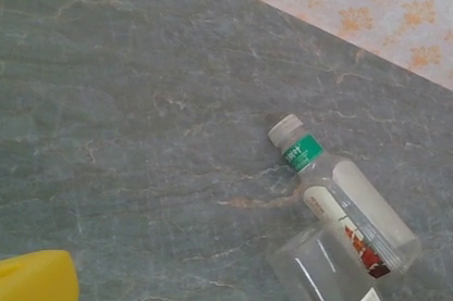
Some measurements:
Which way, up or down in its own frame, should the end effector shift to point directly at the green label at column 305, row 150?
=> down
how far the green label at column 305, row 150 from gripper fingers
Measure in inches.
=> 14.8 inches
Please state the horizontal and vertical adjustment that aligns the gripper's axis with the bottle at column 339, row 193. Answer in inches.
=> 2.1 inches right; 7.9 inches down
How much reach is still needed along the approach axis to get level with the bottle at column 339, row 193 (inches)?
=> 11.7 inches
